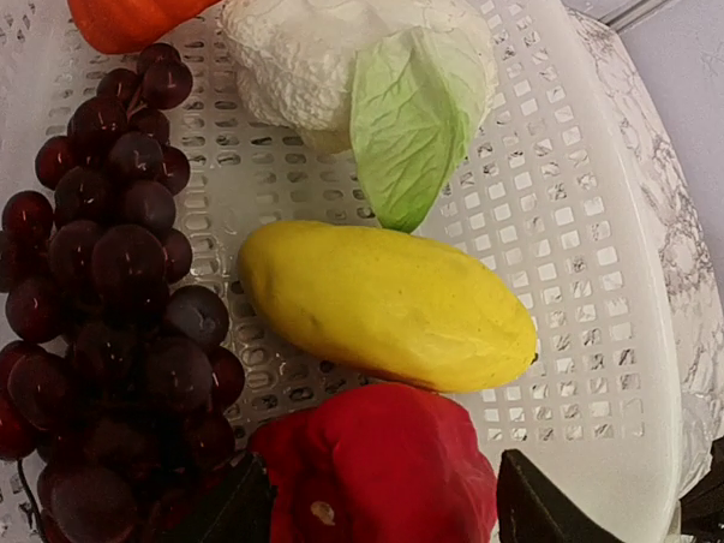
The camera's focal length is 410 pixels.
Prompt: Suppose something hits the cabbage at [349, 51] on the side next to the grapes at [109, 268]. Does the cabbage at [349, 51] move left or right in the image?
A) left
B) right
Response: B

Prompt: To move the view from the cabbage at [349, 51] over to the grapes at [109, 268], should the camera pan right or left?
A) right
B) left
Response: B

Prompt: Cropping in from just one edge, from which edge, top or bottom, would the cabbage at [349, 51] survive longer than the grapes at [109, 268]?
A) bottom
B) top
Response: A

